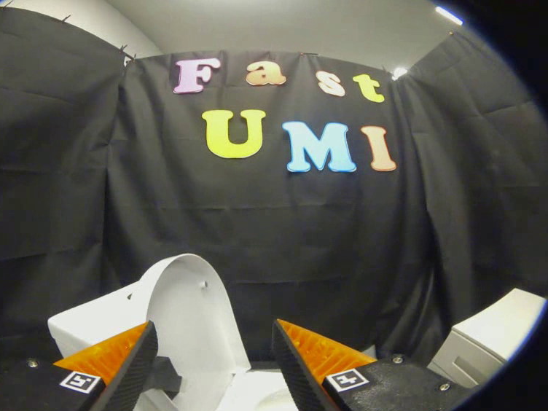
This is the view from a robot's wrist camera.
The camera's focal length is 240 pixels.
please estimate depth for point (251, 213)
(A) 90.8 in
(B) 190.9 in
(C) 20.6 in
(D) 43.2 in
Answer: (D)
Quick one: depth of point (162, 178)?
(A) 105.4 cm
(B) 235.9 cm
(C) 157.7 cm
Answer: (A)
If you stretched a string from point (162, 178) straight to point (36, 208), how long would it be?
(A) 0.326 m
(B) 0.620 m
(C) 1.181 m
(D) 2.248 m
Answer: (B)
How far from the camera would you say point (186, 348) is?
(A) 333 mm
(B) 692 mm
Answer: (A)
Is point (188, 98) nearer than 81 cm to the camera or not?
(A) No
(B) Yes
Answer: (A)
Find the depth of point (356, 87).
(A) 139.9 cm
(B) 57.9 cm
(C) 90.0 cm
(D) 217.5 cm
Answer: (A)
